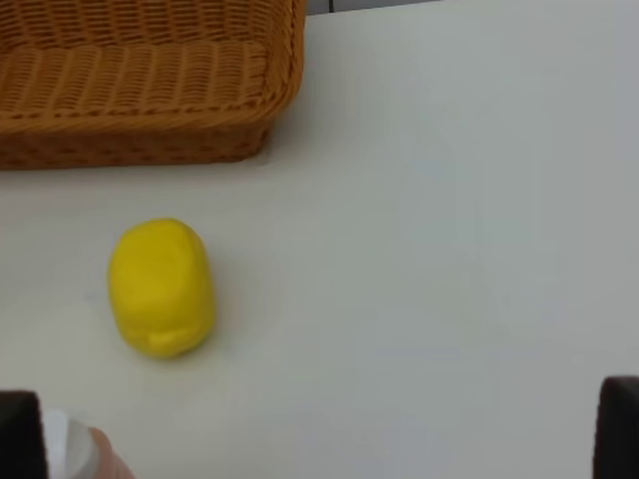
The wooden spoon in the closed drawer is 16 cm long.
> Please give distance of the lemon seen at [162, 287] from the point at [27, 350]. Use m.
0.107 m
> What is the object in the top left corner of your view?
It is a brown woven basket.
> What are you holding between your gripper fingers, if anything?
Nothing
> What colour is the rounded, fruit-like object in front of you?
Bright yellow
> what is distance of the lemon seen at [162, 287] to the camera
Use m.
0.408 m
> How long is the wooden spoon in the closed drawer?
The wooden spoon is 16 cm long.
